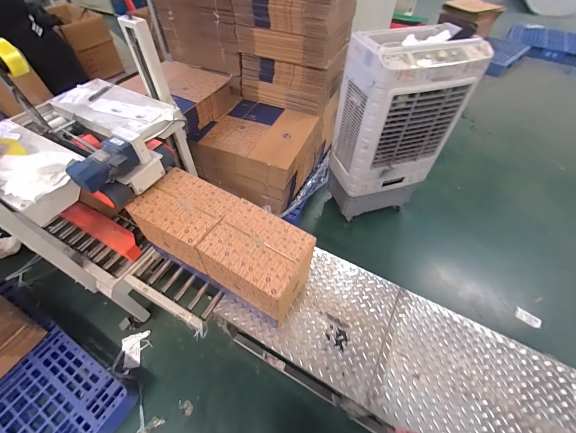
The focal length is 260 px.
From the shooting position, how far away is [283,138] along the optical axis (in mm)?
1607

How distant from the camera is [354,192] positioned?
1622 mm

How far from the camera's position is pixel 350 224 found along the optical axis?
195.4 centimetres

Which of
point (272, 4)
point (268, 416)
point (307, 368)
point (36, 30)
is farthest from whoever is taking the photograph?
point (36, 30)

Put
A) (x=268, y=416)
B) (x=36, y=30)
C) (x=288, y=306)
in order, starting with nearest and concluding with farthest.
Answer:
1. (x=288, y=306)
2. (x=268, y=416)
3. (x=36, y=30)

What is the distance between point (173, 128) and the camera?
1.17 meters

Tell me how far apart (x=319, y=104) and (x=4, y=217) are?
1.58 metres

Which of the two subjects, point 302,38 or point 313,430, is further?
point 302,38

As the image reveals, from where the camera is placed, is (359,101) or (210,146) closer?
(359,101)

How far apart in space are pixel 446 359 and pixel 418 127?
1.07 m

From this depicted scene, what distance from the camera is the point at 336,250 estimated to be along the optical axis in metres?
1.96

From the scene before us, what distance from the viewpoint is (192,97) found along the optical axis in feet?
5.08

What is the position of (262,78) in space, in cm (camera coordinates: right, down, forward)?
(-17.1, -90.6, 171.6)

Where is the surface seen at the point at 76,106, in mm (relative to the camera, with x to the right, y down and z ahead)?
(-920, -480, 1138)

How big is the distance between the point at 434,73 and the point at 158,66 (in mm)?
1178

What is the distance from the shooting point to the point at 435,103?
4.137ft

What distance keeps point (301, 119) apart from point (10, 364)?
6.455 feet

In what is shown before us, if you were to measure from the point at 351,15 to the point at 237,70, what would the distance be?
77.9 cm

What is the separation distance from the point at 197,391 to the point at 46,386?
665mm

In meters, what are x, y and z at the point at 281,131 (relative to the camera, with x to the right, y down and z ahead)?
(-0.041, -0.532, 1.634)

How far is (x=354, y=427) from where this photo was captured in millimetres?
1172

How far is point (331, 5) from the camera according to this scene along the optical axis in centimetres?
127.6

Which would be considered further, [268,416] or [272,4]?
[272,4]
